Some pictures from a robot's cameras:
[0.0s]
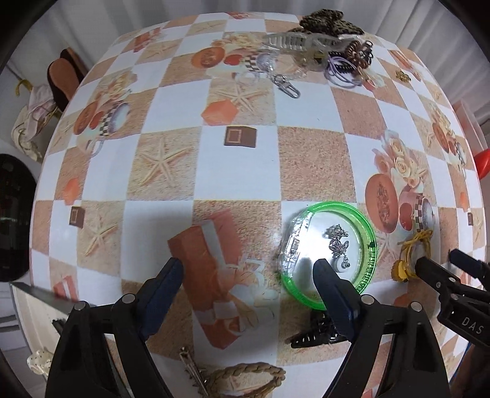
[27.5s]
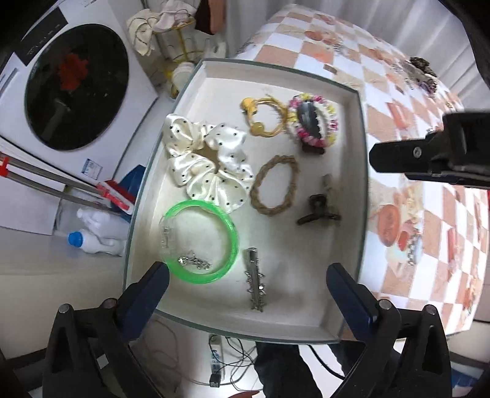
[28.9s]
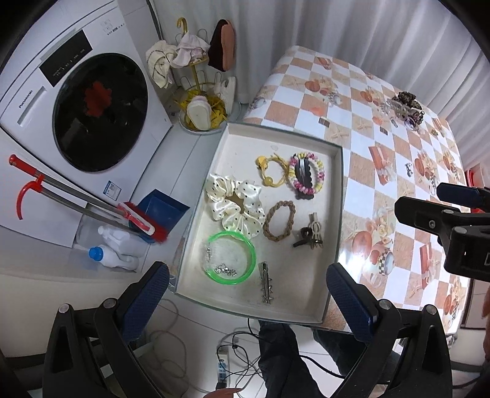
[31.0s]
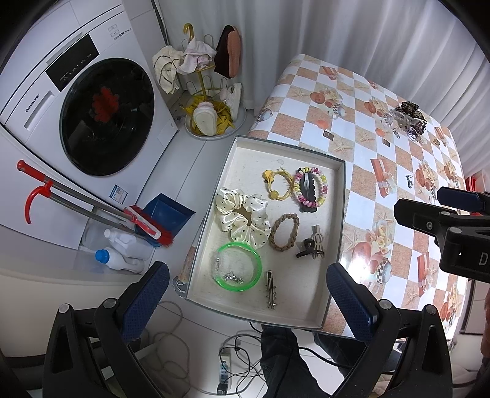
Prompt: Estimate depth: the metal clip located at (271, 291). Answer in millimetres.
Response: 269 millimetres

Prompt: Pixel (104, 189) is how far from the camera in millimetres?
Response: 649 millimetres

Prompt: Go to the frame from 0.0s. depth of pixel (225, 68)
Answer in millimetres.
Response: 166 millimetres

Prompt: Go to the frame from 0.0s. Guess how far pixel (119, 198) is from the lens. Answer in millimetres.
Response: 136 millimetres

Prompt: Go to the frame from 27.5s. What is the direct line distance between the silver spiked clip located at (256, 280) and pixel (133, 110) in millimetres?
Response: 953 millimetres

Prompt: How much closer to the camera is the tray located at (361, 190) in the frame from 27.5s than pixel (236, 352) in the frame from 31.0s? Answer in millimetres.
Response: 533 millimetres

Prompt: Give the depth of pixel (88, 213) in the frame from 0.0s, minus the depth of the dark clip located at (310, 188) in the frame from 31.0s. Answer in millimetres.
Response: -186 millimetres

